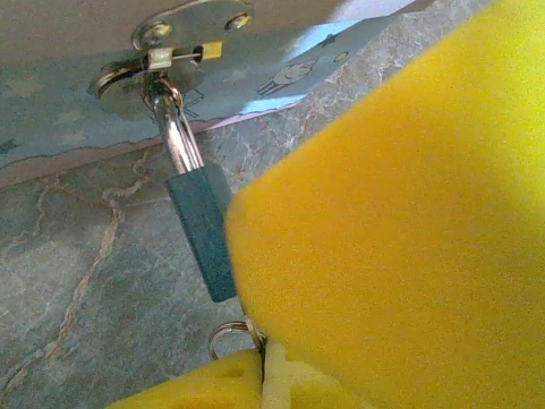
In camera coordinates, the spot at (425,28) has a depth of 0.235 meters.
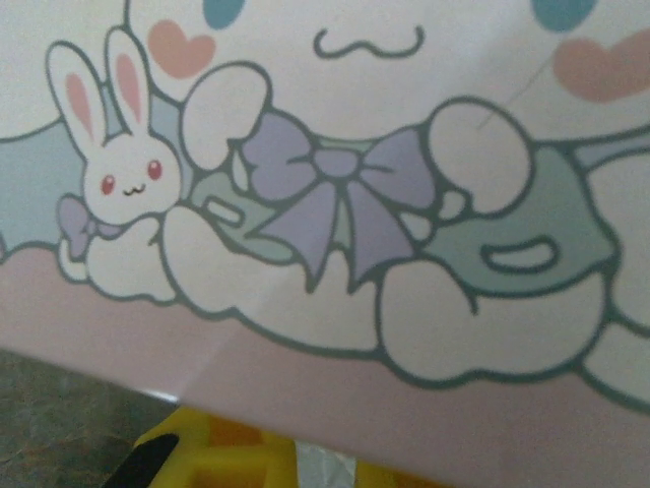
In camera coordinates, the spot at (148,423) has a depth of 0.153 meters.
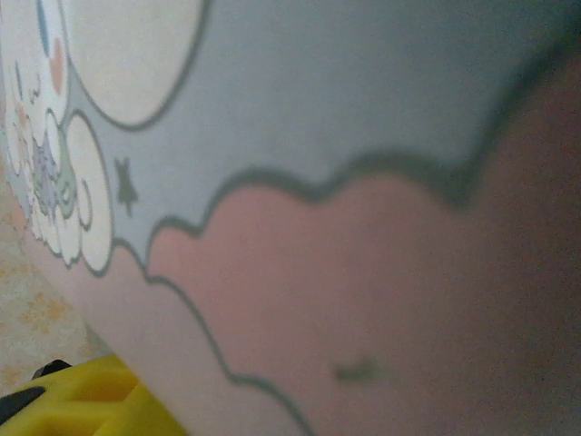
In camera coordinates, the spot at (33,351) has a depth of 0.502 meters.
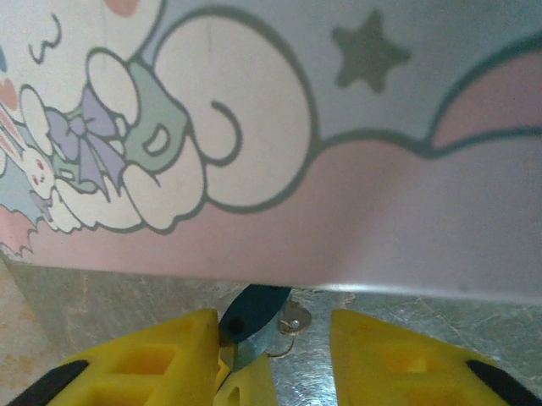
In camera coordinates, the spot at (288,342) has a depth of 0.164 meters.
